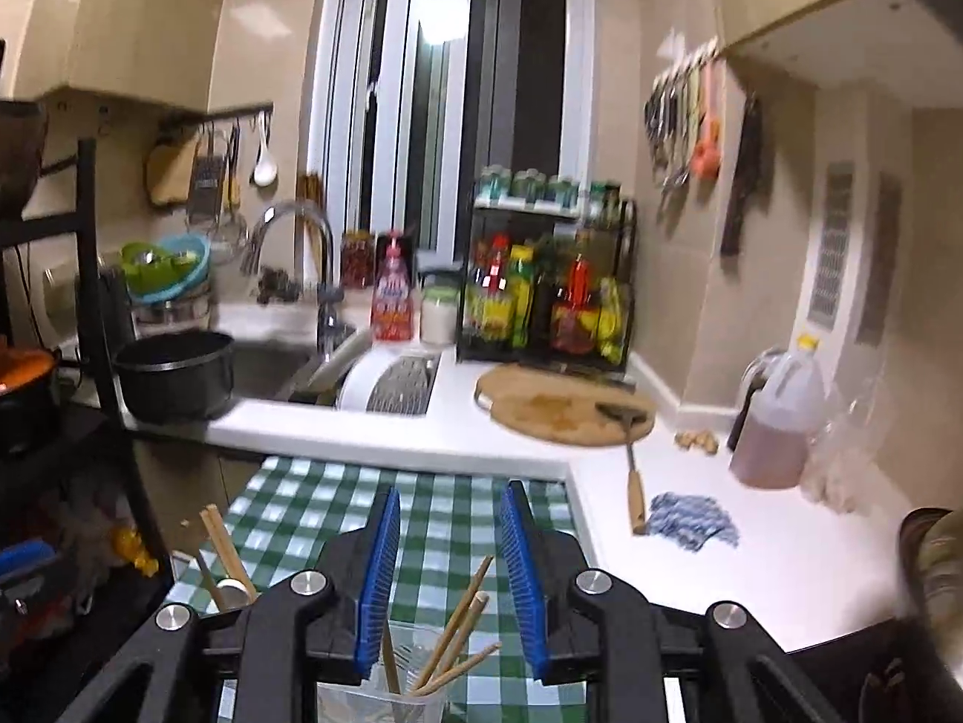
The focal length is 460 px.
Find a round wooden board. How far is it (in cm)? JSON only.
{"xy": [541, 405], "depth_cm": 80.2}
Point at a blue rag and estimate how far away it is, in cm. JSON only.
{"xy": [690, 519], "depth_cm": 48.6}
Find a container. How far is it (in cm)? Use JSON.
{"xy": [784, 418], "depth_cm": 54.7}
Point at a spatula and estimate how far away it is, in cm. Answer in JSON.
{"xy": [624, 415], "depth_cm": 74.4}
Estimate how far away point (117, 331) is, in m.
0.78
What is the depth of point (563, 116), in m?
1.04
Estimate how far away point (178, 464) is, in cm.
73.5
